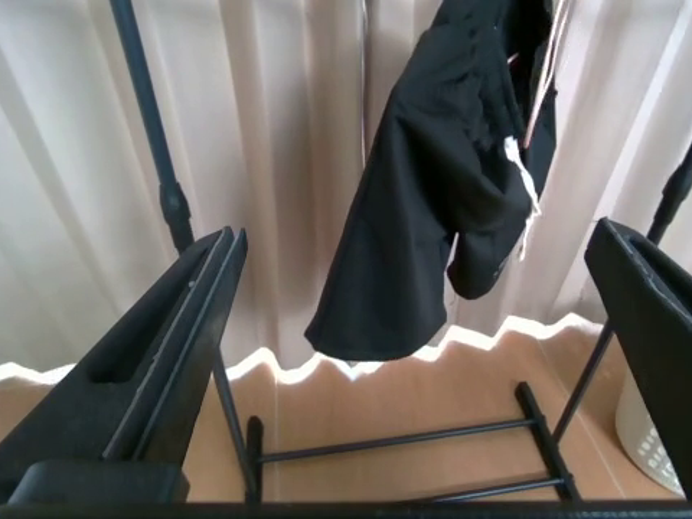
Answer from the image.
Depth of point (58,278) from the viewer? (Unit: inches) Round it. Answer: 46 inches
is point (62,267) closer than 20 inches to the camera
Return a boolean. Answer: false
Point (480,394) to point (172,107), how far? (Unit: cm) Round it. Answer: 114 centimeters
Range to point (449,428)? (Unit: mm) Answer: 1320 millimeters
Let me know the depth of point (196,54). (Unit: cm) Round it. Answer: 86 centimeters
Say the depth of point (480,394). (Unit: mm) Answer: 1415 millimeters
